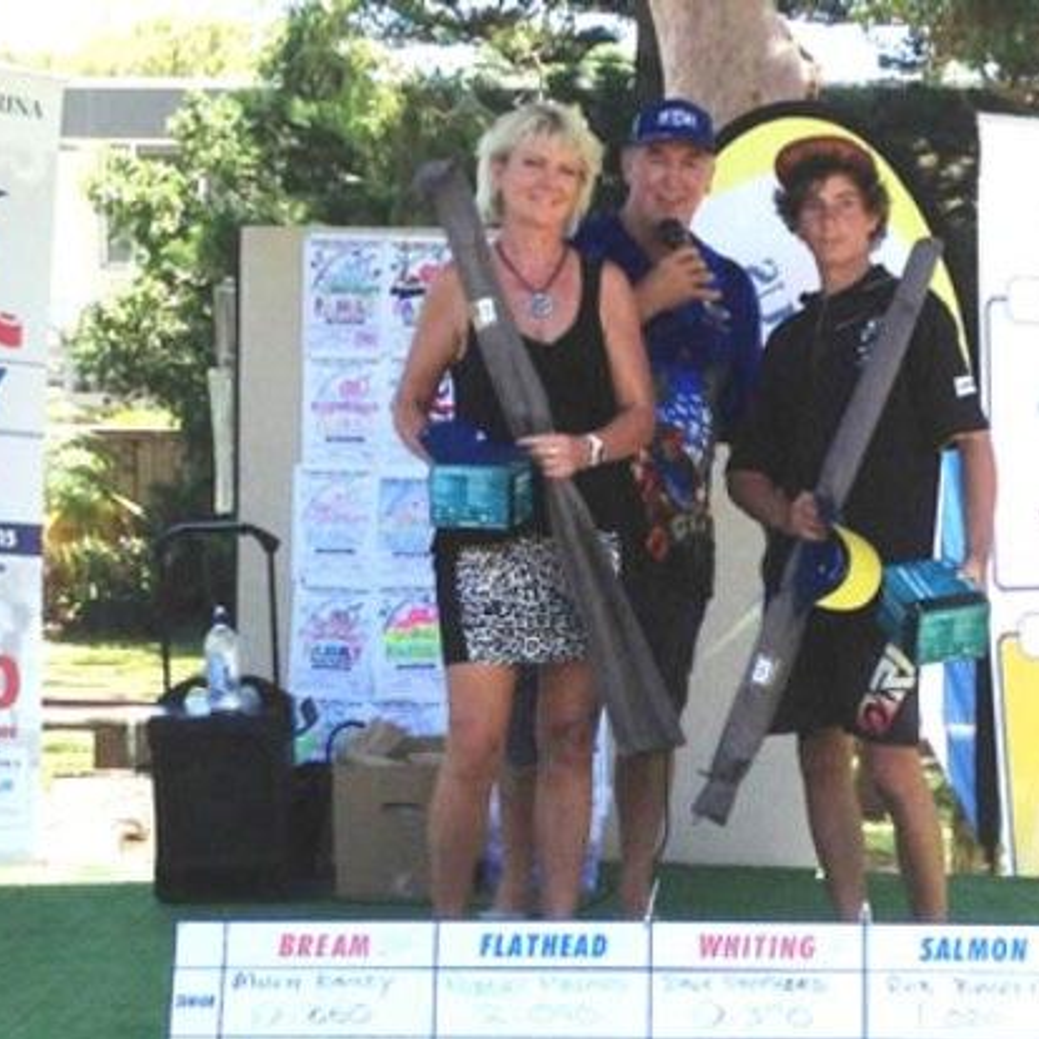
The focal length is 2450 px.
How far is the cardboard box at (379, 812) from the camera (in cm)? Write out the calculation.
Opposite edges: (389, 724), (373, 902)
Actual size ≈ 41.7 cm
Size in the image = sqrt((389 - 373)^2 + (902 - 724)^2) = 179 px
Distance = focal length * actual size / size in the image = 2450 * 41.7 / 179 = 570.8 cm
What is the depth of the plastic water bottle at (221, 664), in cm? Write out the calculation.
Opposite edges: (222, 605), (221, 709)
Actual size ≈ 24.3 cm
Size in the image = sqrt((222 - 221)^2 + (709 - 605)^2) = 104 px
Distance = focal length * actual size / size in the image = 2450 * 24.3 / 104 = 572.5 cm
